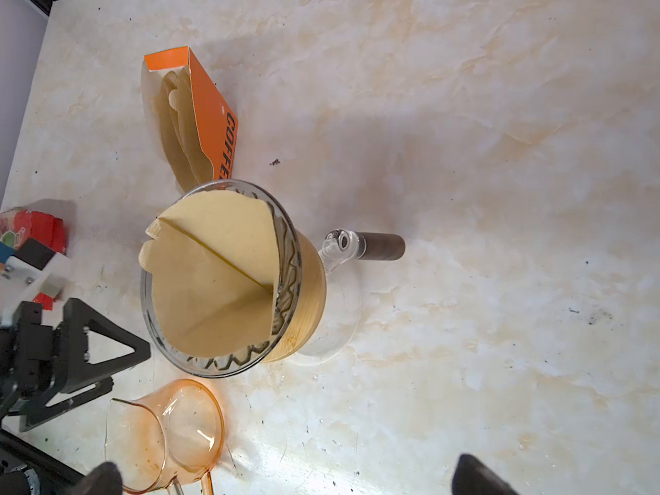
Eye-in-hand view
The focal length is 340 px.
If the robot turns its camera a little to the left, does the orange cardboard filter box at column 211, row 118 move toward the middle of the view?

yes

After a top-bottom mirror of this image, would the dripper at column 225, row 363 sit in the right or left half?

left

